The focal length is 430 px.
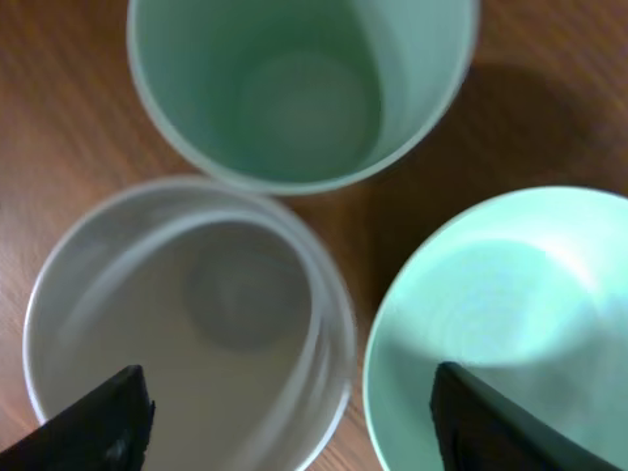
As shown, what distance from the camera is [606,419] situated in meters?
0.17

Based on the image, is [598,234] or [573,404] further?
[573,404]

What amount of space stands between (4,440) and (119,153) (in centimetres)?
13.8

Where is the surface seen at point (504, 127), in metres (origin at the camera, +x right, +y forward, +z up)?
(0.080, 0.183, 0.046)

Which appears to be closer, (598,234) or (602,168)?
(598,234)

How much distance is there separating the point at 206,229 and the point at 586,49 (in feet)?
0.59

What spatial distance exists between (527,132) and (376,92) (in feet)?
0.22

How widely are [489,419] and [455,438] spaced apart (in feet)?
0.06

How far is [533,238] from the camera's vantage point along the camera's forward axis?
17.7 centimetres

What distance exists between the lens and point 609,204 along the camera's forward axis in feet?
0.47

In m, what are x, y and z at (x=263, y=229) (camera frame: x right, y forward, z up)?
(-0.022, 0.183, 0.003)

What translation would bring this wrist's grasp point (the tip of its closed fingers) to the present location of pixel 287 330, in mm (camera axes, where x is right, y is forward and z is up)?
(-7, 88, -7)

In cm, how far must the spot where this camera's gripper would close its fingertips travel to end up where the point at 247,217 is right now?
9.3

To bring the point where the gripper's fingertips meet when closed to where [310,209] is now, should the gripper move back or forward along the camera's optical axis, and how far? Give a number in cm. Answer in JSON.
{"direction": "forward", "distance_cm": 8.7}

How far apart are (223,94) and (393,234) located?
93 mm

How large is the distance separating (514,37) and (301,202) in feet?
0.38

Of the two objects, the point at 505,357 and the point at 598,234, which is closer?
the point at 598,234

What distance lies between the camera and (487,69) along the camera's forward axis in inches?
7.19

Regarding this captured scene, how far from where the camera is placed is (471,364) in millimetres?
181

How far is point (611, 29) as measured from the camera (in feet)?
0.60

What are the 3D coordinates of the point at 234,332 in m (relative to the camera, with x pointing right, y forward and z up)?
(-0.034, 0.182, -0.042)

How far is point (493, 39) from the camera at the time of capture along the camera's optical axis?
183mm

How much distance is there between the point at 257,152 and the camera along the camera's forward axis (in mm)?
182

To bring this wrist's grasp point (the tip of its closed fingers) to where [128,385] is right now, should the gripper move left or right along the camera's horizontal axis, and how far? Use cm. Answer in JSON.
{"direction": "left", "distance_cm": 3.2}

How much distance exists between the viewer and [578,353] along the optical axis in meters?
0.18
